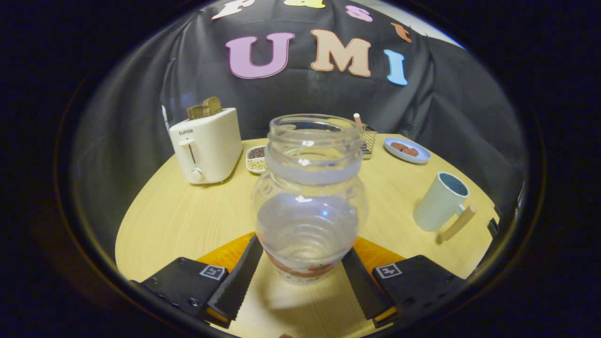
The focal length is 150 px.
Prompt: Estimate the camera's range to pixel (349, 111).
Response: 715 millimetres or so.

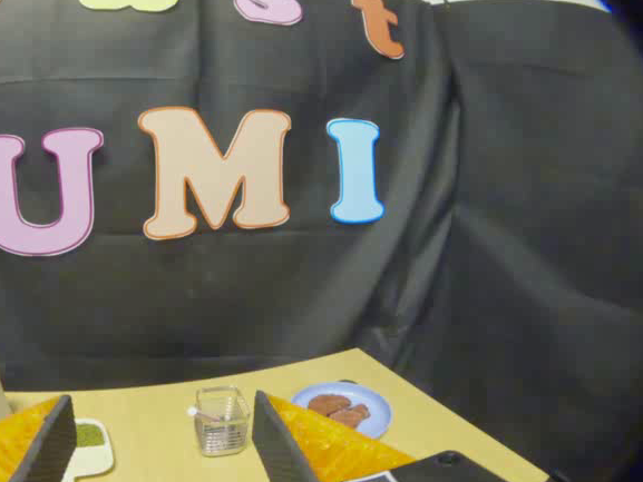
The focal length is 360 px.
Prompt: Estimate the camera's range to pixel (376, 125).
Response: 1006 millimetres or so.

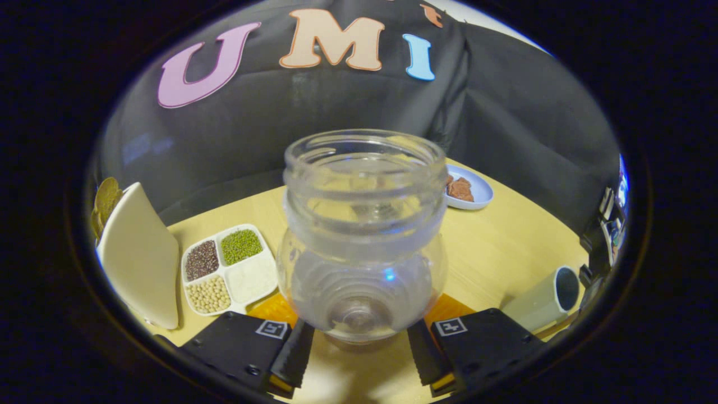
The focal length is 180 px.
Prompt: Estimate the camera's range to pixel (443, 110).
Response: 708 millimetres or so.

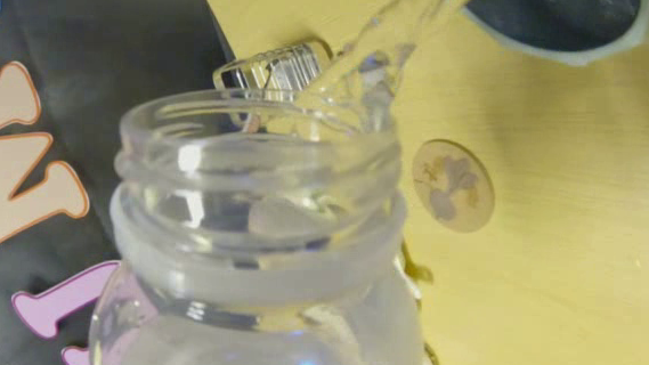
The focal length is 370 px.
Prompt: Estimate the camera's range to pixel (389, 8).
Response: 278 millimetres or so.

